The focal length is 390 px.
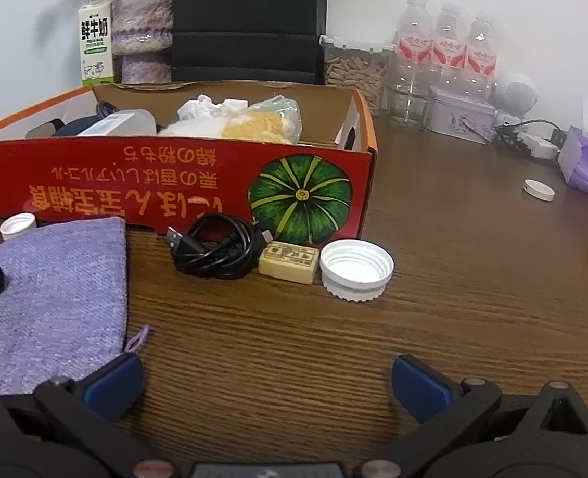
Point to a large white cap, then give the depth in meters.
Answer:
(356, 268), 0.209 meters

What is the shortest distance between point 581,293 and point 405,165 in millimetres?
236

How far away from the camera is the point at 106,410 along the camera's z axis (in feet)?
0.31

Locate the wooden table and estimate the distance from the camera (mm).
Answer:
[450,305], 214 mm

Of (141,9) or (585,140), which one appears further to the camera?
(141,9)

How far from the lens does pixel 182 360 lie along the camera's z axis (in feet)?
0.55

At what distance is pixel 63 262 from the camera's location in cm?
20.5

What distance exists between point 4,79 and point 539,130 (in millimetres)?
1318

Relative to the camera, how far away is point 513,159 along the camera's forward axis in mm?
510

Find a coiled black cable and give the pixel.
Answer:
(216, 248)

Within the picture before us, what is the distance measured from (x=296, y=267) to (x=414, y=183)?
21.0 centimetres

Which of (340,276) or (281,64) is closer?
(340,276)

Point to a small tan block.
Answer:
(288, 261)

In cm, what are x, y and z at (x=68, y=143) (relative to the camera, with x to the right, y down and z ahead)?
(-14.5, -6.4, 21.6)

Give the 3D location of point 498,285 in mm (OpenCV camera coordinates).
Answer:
(139, 29, 235)

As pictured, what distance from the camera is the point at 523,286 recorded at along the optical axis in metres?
0.23

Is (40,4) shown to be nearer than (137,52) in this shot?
No

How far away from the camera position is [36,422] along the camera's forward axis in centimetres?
6.7

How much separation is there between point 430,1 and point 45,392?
2.481 ft

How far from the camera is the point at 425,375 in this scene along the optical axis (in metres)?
0.11

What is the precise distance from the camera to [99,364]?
147 mm
